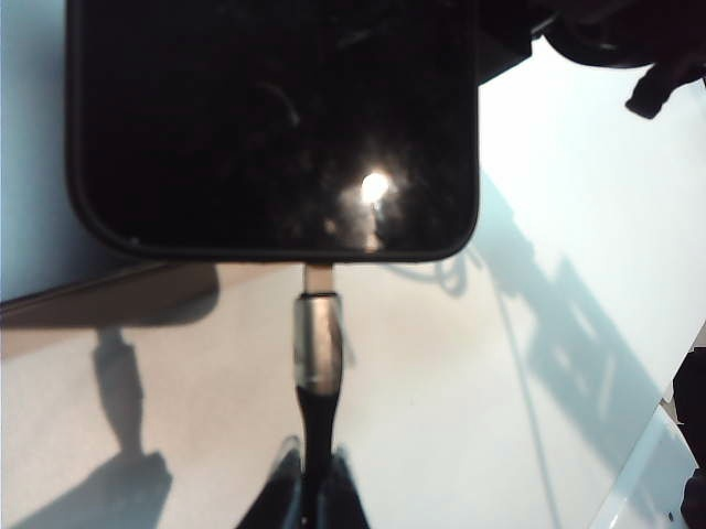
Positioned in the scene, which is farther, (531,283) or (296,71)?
(531,283)

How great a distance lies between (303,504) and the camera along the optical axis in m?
0.091

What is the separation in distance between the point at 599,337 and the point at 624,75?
408 millimetres

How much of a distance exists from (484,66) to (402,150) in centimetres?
6.3

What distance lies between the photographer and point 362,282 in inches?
8.70

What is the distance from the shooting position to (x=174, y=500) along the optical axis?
0.146 metres

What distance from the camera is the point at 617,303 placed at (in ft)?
1.247

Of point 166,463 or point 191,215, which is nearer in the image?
point 191,215

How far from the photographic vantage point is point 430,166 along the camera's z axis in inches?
4.13

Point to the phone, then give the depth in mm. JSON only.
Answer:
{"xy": [270, 122], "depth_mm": 95}

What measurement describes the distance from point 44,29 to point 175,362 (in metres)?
0.107

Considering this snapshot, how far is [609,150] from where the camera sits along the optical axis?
1.577 feet

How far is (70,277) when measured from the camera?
13.0 cm

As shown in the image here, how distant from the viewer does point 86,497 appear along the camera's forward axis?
0.132m

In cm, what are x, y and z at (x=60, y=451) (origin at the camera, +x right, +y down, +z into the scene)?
(-8.0, 4.9, 13.2)

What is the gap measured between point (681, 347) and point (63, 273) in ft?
1.540

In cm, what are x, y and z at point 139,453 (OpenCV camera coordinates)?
(-6.4, 5.4, 14.4)

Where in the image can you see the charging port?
(318,263)

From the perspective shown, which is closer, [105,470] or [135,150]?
[135,150]
